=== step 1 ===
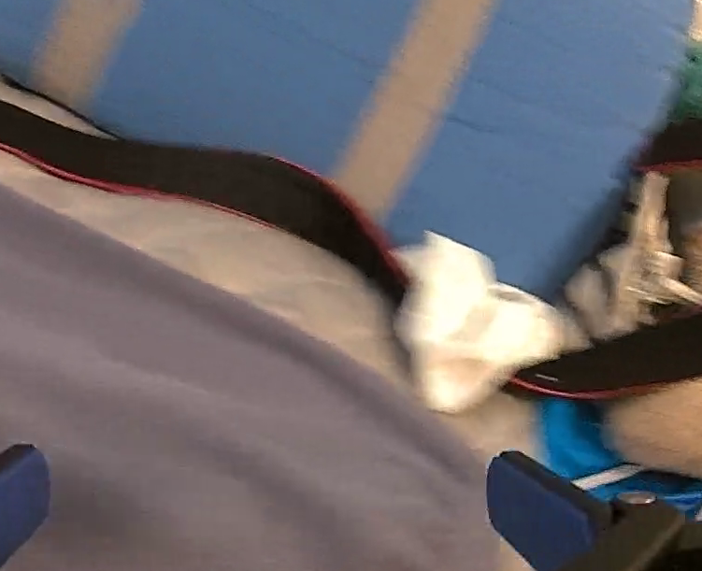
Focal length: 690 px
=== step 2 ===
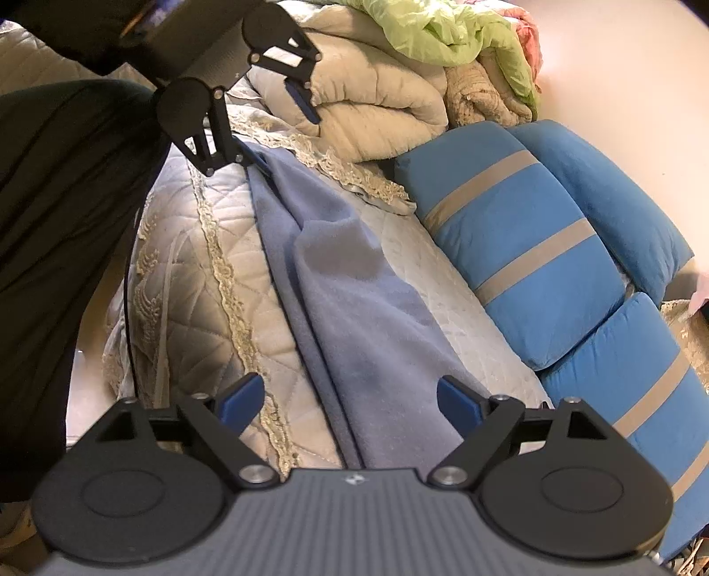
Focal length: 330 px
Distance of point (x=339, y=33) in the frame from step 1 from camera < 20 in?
Yes.
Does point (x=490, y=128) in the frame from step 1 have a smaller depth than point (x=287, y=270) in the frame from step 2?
No.
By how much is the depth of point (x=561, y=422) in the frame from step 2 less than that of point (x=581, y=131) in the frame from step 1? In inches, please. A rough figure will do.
16 in.
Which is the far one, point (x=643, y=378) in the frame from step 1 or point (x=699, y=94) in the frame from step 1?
Point (x=699, y=94) in the frame from step 1.
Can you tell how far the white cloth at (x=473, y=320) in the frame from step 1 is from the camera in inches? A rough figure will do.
Around 16 in.
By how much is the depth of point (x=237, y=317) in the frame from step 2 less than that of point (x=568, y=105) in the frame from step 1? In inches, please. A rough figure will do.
10 in.
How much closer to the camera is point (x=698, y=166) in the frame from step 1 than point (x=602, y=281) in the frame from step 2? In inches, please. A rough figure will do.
3 in.
